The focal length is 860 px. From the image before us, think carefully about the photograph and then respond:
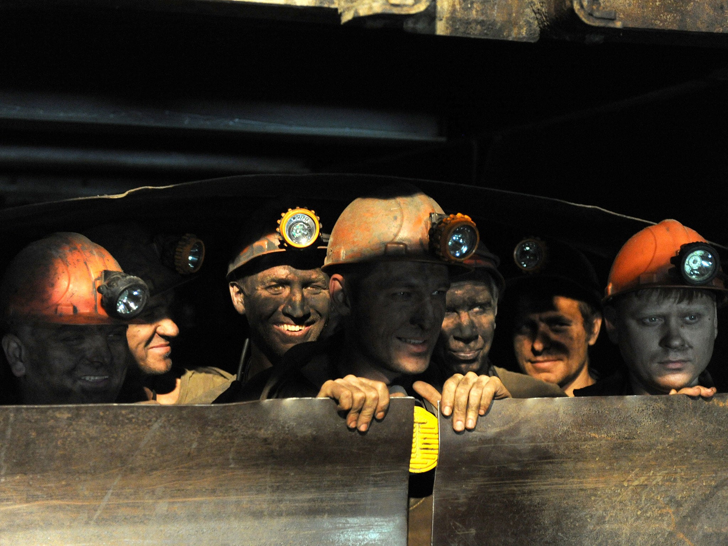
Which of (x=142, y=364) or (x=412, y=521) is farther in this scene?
(x=142, y=364)

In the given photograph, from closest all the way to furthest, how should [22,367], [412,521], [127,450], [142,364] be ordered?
1. [127,450]
2. [412,521]
3. [22,367]
4. [142,364]

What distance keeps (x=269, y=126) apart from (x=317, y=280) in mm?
1204

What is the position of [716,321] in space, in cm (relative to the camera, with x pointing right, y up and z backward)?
(127, -17, -311)

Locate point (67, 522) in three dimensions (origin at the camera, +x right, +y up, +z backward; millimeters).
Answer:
(-711, -598, -2066)

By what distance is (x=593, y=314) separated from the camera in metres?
4.20

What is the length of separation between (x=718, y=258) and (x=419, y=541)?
139cm

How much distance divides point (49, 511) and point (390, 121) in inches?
125

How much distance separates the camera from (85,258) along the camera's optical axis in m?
2.99

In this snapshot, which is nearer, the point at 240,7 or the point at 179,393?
the point at 240,7

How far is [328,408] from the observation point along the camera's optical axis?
87.0 inches

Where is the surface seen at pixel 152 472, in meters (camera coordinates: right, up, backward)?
(-0.52, -0.49, -2.11)

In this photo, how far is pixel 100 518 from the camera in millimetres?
2088

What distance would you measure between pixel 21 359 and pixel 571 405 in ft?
6.08

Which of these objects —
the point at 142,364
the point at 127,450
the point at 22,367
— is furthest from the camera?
the point at 142,364

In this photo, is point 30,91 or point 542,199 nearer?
point 542,199

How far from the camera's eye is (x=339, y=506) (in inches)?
89.5

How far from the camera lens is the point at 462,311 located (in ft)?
11.6

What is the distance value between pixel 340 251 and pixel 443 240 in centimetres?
37

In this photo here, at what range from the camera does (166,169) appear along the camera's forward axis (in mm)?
6051

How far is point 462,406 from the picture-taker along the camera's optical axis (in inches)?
90.2

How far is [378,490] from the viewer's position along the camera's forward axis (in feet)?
7.59

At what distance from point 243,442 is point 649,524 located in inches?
47.7
